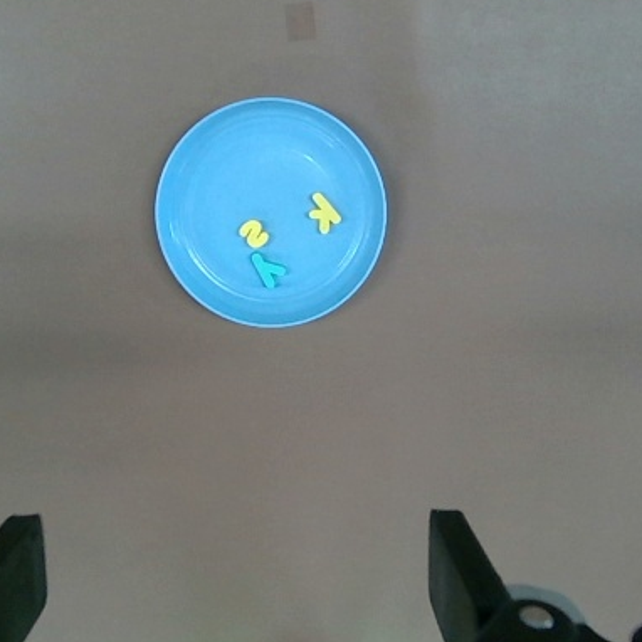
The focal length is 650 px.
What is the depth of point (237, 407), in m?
0.625
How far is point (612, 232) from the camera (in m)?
0.587
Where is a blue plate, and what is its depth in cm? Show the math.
Position in the image: (226, 170)
Opposite edges: (153, 212), (387, 212)
Apparent size = 387 - 153 = 234 px
True size ≈ 20.1 cm
Depth = focal length × true size / apparent size = 650 × 20.1 / 234 = 55.8 cm
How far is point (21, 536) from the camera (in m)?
0.140
